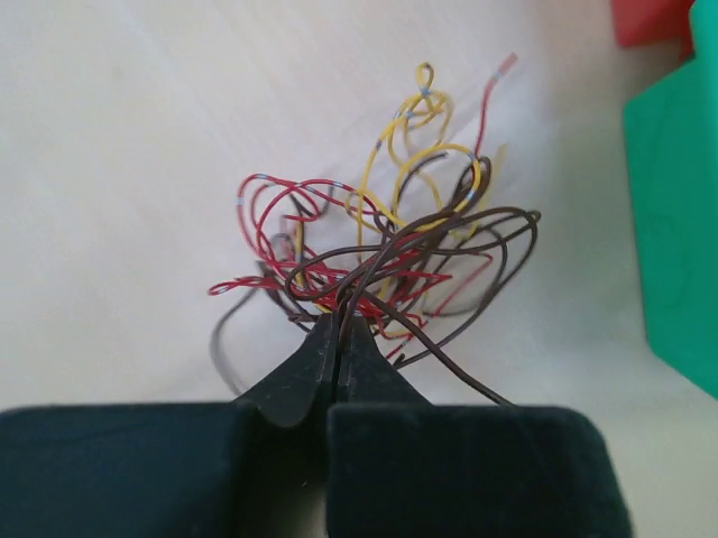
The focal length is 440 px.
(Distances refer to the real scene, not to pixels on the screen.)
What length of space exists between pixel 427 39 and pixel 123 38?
0.488ft

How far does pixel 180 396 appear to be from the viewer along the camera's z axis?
23.4 cm

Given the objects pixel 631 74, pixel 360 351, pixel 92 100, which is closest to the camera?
pixel 360 351

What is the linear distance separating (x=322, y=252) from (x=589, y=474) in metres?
0.181

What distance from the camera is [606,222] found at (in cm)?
18.1

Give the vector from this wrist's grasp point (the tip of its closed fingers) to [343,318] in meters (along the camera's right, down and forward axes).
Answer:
(0.000, -0.003, -0.012)

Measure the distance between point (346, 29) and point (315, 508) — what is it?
0.623 ft

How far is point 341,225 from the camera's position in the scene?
8.03 inches

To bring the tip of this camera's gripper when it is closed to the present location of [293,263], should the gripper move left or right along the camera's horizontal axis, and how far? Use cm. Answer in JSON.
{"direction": "left", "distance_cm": 2.7}

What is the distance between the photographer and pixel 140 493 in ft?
0.101

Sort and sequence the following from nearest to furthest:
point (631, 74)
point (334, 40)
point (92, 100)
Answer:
point (631, 74) → point (334, 40) → point (92, 100)

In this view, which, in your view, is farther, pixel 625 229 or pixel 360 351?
pixel 625 229

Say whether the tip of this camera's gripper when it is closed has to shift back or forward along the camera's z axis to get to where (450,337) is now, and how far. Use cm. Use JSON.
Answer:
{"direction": "forward", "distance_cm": 5.0}

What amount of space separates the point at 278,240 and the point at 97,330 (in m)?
0.119

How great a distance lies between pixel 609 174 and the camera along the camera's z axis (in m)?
0.178

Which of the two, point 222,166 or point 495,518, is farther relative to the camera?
point 222,166

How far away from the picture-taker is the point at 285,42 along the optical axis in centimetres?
19.8

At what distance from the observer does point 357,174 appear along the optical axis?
199 mm

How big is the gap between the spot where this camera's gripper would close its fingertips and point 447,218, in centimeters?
6.9

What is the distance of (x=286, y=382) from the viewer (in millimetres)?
88

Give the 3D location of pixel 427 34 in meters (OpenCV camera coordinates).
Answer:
(0.028, -0.103, 0.185)

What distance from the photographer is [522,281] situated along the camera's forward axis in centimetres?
19.1

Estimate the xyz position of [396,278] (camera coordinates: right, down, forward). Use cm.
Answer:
(1.5, 0.1, 18.8)

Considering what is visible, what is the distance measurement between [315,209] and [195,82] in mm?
85

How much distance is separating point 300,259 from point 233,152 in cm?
6.1

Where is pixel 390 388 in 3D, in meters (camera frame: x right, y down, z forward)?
(0.006, 0.022, 0.084)
